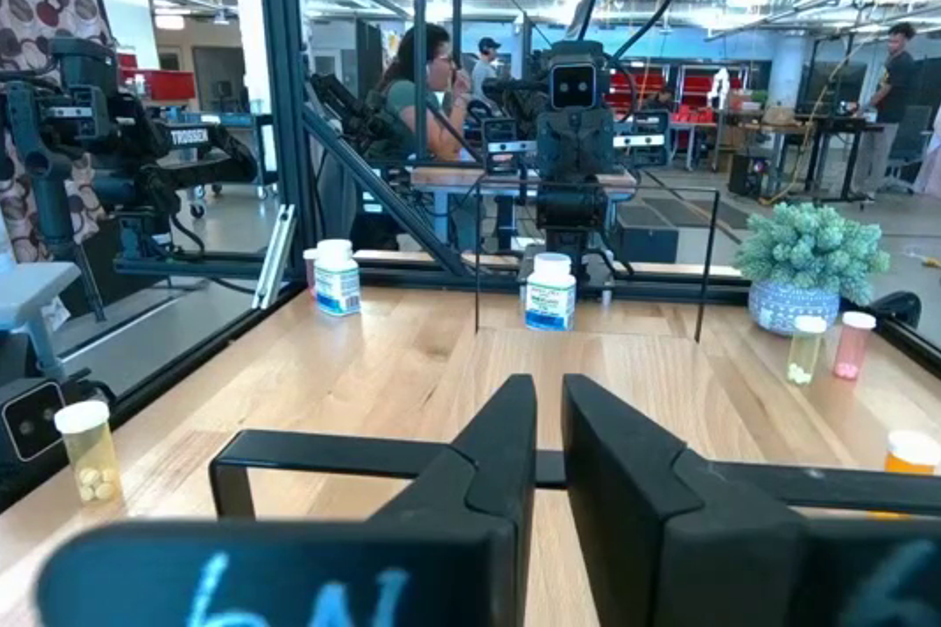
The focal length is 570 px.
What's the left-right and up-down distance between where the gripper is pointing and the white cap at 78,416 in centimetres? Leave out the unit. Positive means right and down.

-26.8, 12.8

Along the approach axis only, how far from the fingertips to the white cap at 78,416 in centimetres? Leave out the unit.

20.2

